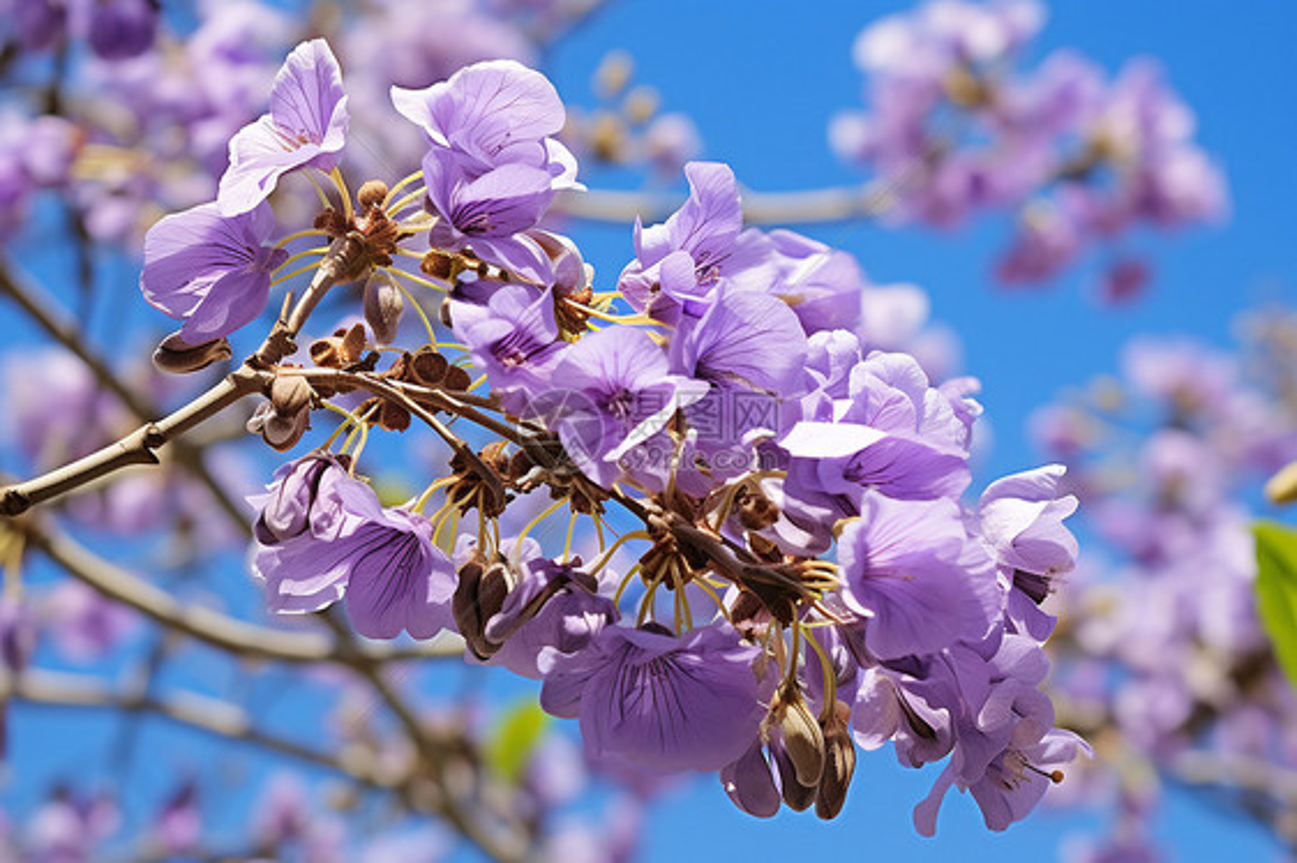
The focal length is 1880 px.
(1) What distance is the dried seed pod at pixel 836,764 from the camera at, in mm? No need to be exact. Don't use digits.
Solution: three hundred ninety-seven millimetres
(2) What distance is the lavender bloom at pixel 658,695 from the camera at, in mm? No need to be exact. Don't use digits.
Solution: four hundred six millimetres
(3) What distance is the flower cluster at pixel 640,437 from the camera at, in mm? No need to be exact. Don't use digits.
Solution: three hundred seventy-eight millimetres
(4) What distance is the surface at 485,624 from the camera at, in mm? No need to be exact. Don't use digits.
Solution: three hundred ninety-seven millimetres
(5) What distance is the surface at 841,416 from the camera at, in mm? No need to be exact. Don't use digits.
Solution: three hundred ninety-four millimetres
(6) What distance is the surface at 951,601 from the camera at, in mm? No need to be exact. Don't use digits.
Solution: three hundred seventy-seven millimetres
